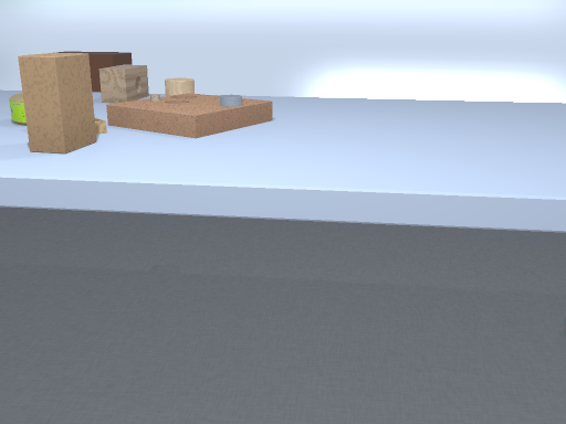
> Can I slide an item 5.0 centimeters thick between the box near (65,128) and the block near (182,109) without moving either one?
yes
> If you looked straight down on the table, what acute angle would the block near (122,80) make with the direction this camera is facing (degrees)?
8 degrees
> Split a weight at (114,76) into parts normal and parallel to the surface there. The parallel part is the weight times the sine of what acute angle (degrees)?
90 degrees
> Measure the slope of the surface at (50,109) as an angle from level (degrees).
90 degrees
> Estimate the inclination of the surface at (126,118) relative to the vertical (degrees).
0 degrees
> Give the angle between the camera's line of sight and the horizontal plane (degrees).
18 degrees
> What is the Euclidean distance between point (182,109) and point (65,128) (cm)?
15.9 centimeters
